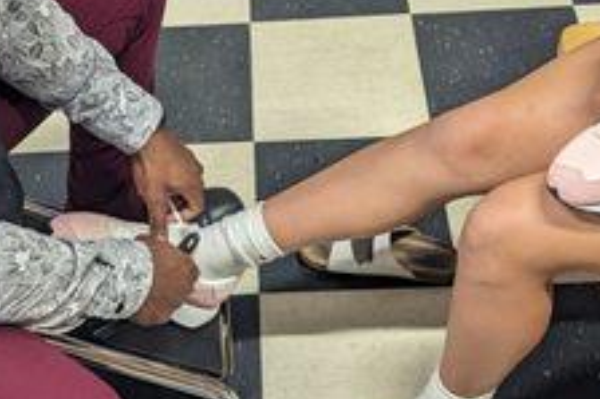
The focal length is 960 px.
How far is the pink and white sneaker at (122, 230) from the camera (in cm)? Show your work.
Opposite edges: (60, 213), (207, 323)
True size across the line of sight ≈ 23.5 cm
Apparent size = sqrt((207 - 60)^2 + (323 - 213)^2) = 184 px
Distance from the camera = focal length * true size / apparent size = 960 * 23.5 / 184 = 122.6 cm
